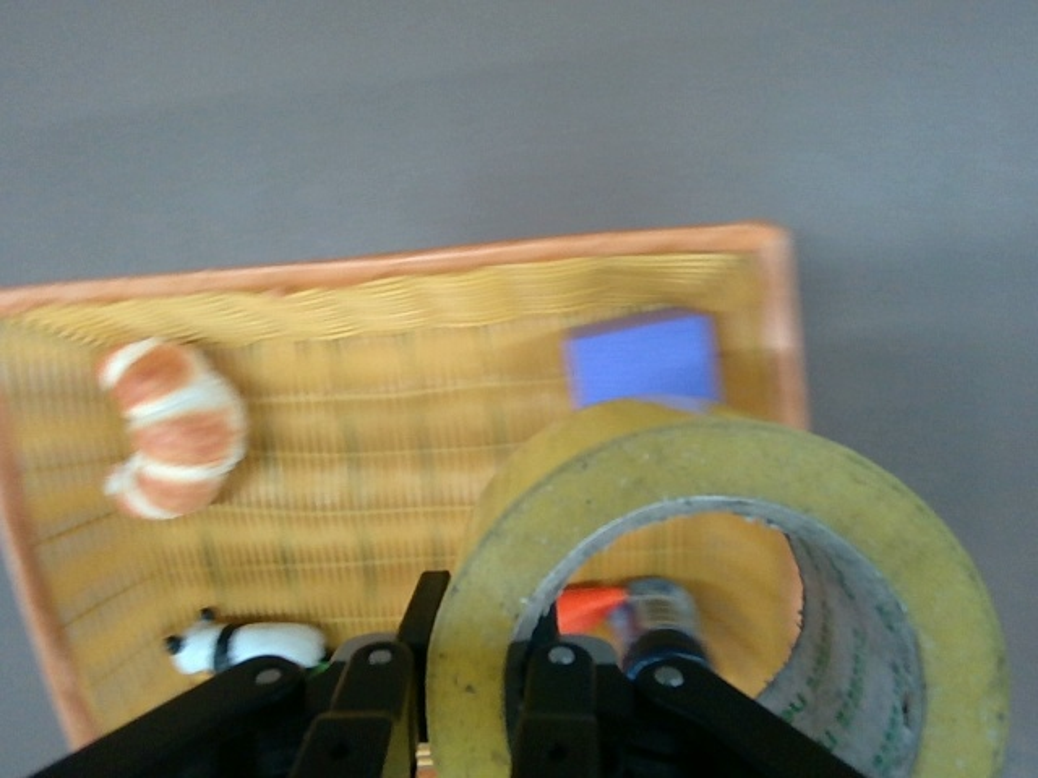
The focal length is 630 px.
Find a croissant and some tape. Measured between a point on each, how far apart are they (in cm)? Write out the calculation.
Croissant: pixel (182, 412), depth: about 31.6 cm
Tape: pixel (892, 676), depth: about 12.8 cm
Gap in the image plane: about 25.3 cm
Depth gap = 31.6 - 12.8 = 18.8 cm
Total distance = sqrt(gap in the image plane^2 + depth gap^2) = sqrt(25.3^2 + 18.8^2) = 31.5 cm
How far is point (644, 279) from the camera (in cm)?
29.8
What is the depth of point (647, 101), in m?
0.320
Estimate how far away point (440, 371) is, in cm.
34.8
